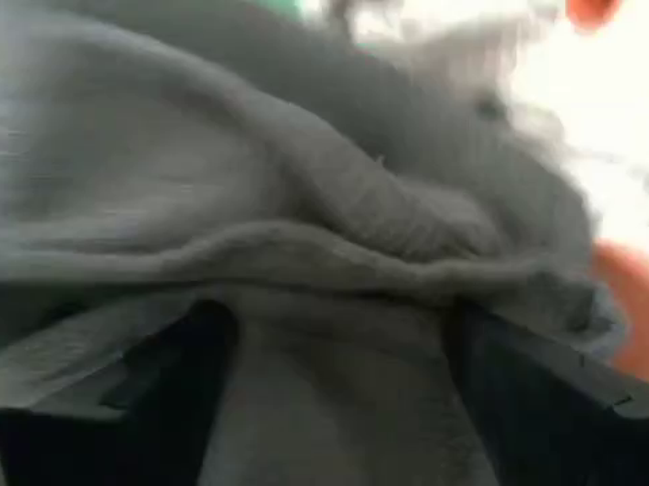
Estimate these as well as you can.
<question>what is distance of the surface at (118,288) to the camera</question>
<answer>Roughly 3.1in</answer>
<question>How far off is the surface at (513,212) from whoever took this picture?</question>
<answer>Roughly 4.0in</answer>
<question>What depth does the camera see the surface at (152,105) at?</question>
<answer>Roughly 3.4in</answer>
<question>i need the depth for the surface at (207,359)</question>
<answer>Roughly 3.4in</answer>
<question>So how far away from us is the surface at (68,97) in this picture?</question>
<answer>Roughly 3.3in</answer>
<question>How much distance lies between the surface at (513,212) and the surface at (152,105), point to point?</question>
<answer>Roughly 3.2in</answer>
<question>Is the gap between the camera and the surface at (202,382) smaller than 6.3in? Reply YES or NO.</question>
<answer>YES</answer>
